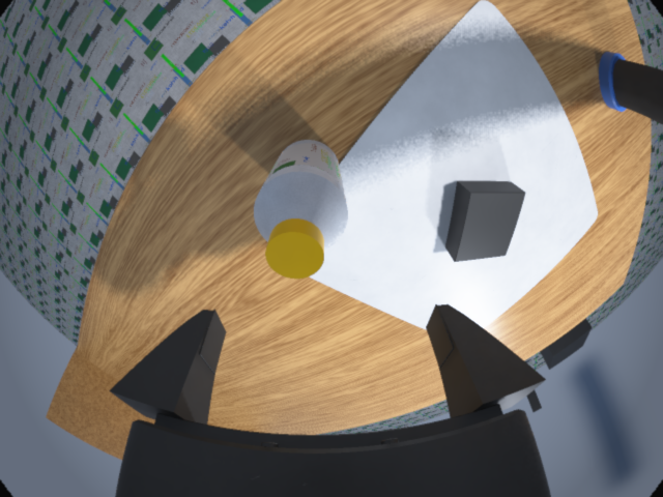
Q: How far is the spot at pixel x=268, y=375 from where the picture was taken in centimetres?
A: 49.2 cm
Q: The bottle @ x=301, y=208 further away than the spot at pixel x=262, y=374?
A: nope
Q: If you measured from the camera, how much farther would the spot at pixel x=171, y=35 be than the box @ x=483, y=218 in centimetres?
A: 35.0 cm
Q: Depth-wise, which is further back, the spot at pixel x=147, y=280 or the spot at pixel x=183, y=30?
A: the spot at pixel x=183, y=30
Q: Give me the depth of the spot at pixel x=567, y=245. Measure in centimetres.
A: 30.5 cm
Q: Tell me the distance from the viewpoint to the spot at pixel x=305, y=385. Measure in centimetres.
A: 52.6 cm
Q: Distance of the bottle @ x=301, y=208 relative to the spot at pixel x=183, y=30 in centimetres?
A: 108.7 cm
